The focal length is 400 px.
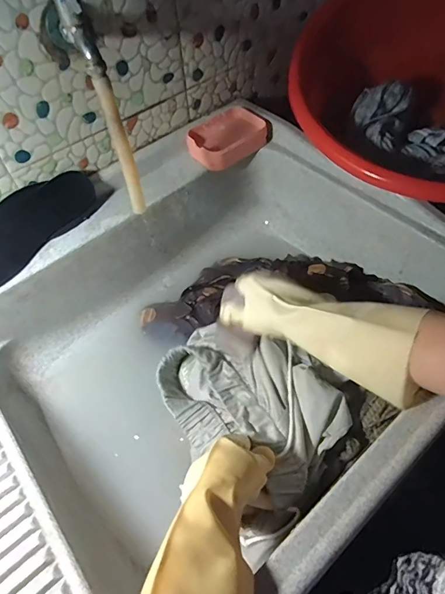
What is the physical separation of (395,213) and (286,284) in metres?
0.201

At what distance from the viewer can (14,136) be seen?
20.23 inches

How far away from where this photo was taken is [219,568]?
12.25 inches

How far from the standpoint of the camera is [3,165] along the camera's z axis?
52.5 cm

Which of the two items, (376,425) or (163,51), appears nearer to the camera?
(376,425)

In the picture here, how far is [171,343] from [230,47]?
19.10 inches

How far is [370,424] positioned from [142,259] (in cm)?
41.5

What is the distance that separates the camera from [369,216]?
593mm

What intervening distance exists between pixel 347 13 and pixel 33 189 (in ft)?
2.165

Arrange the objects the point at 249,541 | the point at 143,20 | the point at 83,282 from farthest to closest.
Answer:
the point at 83,282, the point at 143,20, the point at 249,541

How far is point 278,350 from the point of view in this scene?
0.568m

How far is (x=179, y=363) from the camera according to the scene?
0.613 meters

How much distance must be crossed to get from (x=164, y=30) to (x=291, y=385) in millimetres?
513

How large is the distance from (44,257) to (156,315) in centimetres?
19.7

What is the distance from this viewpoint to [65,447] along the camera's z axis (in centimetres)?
56.7

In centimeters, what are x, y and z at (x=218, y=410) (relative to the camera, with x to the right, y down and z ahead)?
(-0.6, 15.4, 55.2)

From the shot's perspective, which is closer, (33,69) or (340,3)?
(33,69)

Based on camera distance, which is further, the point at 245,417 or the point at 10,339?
the point at 10,339

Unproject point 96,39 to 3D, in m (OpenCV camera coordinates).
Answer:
(-0.158, -0.323, 0.507)

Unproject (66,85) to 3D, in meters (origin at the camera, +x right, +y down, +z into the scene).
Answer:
(-0.200, -0.271, 0.519)

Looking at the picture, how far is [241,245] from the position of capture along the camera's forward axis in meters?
0.774

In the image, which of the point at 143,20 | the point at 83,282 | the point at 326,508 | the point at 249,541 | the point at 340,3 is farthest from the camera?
the point at 340,3

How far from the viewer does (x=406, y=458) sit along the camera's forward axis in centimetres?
37.7
